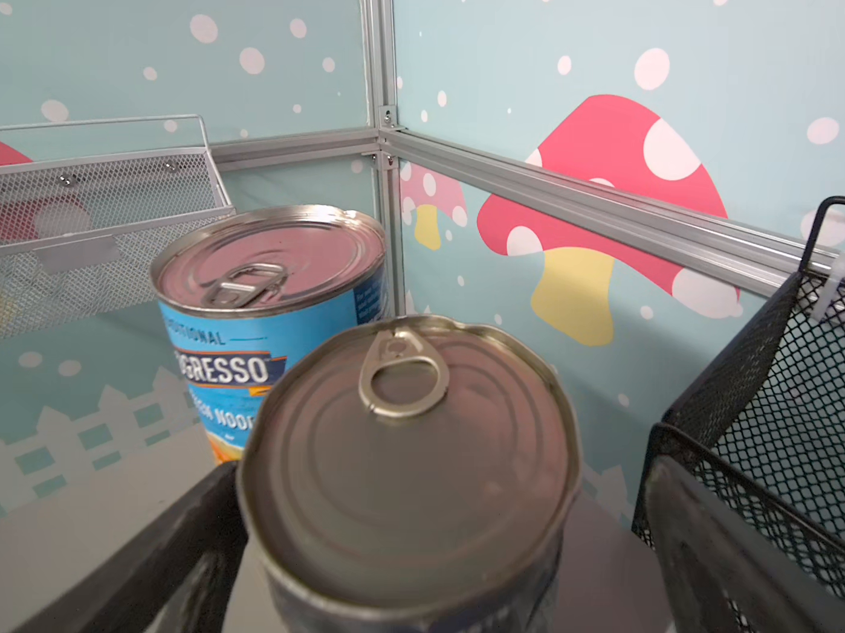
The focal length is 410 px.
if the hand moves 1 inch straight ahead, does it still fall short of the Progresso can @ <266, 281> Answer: Yes.
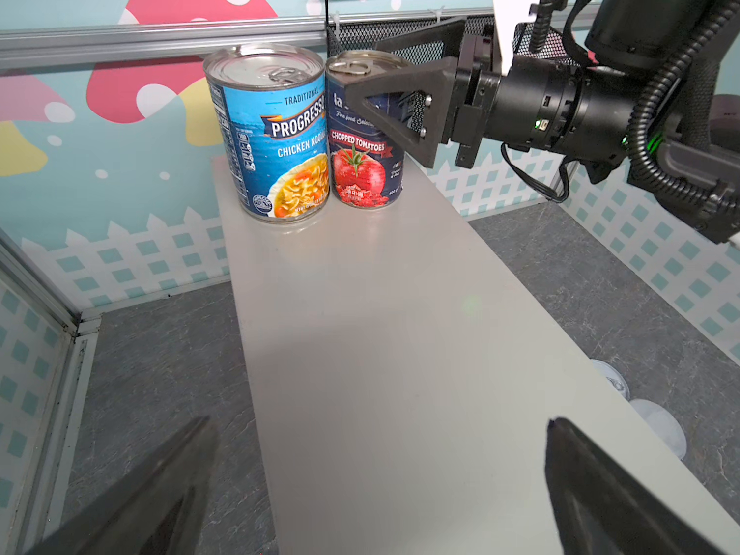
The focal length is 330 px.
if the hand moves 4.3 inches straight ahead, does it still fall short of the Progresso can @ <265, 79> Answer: Yes.
